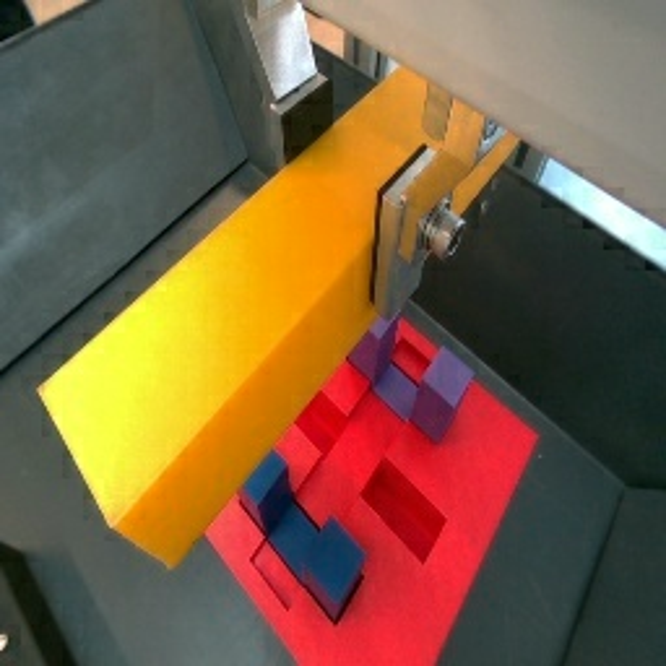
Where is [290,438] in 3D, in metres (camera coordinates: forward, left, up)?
(0.350, 0.031, -0.068)

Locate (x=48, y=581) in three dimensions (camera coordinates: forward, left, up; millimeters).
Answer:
(351, 242, -163)

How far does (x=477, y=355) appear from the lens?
443mm

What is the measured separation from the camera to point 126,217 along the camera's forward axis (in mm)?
497

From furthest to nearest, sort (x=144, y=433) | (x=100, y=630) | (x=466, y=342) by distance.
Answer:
1. (x=466, y=342)
2. (x=100, y=630)
3. (x=144, y=433)

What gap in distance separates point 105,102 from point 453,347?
463 millimetres

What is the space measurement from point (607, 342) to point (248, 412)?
347mm

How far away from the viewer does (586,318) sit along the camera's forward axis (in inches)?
13.47

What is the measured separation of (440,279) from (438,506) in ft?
0.61

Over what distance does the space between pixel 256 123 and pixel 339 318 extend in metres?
0.46

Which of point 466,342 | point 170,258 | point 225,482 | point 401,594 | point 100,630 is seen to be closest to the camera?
point 225,482

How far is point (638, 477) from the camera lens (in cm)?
37.3

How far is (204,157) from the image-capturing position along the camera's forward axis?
546 millimetres

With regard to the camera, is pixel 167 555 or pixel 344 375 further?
pixel 344 375

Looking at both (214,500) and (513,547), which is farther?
(513,547)

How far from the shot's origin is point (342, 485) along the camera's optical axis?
34.3cm

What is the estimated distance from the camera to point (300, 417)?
378mm

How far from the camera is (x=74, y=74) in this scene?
465 millimetres

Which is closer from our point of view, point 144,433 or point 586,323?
point 144,433

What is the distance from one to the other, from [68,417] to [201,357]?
0.104ft

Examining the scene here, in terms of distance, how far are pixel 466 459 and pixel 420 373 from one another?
0.08 m

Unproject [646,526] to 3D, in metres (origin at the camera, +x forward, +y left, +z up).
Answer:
(0.339, -0.271, -0.123)

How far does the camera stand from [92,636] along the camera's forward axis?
1.093 ft
